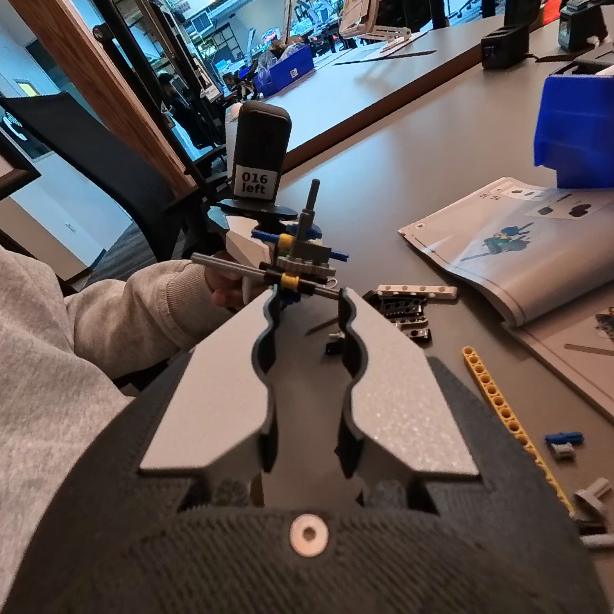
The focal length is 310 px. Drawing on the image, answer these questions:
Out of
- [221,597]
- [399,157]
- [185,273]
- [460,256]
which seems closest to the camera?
[221,597]

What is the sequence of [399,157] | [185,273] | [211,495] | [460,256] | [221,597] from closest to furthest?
1. [221,597]
2. [211,495]
3. [460,256]
4. [185,273]
5. [399,157]

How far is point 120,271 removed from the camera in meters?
3.331

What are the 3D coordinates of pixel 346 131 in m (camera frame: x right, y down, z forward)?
(0.086, -0.385, 0.708)

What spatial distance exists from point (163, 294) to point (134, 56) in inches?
21.12

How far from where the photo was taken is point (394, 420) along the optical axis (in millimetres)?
72

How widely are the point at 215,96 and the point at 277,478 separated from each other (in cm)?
288.9

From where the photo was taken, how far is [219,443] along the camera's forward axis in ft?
0.220

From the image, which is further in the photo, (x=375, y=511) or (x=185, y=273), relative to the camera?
(x=185, y=273)

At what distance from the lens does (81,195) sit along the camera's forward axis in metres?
4.101

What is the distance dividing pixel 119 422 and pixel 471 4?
7065 millimetres

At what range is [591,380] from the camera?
0.171 metres

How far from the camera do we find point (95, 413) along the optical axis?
0.244m

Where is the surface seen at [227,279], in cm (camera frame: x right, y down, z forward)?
(-7.1, -2.3, 28.3)

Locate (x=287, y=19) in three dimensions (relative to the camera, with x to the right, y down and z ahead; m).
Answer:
(-0.112, -1.652, 1.883)

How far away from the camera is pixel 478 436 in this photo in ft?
0.224

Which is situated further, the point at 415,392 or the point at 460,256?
the point at 460,256

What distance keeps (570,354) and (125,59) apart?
36.10 inches

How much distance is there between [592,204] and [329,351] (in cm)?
22.3

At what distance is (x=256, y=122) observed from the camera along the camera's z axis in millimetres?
271

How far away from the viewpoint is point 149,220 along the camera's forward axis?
1043 mm

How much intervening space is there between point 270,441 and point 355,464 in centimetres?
2.2

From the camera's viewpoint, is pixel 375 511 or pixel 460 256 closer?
pixel 375 511
